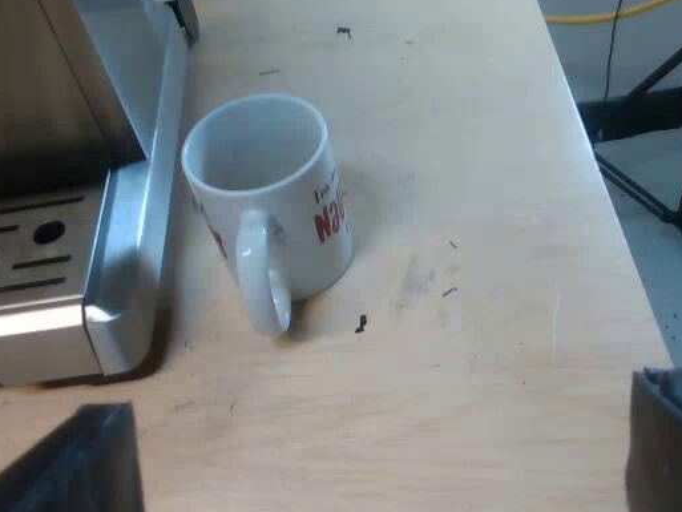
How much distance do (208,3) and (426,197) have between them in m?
0.32

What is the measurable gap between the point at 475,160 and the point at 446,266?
0.312 feet

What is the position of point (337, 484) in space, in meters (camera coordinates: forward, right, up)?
(0.411, -0.002, -0.116)

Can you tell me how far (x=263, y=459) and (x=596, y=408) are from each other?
17.4cm

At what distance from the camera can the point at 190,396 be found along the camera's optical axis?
460mm

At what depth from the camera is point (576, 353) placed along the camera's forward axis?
0.44 m

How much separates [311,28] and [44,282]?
0.33m

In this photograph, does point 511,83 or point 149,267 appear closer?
point 149,267

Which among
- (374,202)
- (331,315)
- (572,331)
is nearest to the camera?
(572,331)

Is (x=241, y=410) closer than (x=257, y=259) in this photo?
No

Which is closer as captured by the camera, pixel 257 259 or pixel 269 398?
pixel 257 259

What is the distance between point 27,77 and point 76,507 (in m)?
0.43

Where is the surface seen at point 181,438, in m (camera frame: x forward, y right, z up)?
(0.443, -0.086, -0.099)

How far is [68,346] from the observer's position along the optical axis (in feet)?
1.47

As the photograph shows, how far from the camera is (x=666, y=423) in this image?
0.10m

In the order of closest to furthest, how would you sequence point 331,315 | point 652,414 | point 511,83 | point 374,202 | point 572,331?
1. point 652,414
2. point 572,331
3. point 331,315
4. point 374,202
5. point 511,83

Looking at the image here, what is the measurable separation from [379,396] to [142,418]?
0.13 meters

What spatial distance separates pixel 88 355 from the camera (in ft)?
1.48

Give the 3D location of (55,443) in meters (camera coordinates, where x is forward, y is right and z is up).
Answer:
(0.090, -0.031, -0.020)

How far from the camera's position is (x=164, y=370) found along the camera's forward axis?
1.559ft

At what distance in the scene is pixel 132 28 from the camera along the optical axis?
0.54m

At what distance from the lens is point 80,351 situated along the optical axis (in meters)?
0.45

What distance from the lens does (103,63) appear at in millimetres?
474
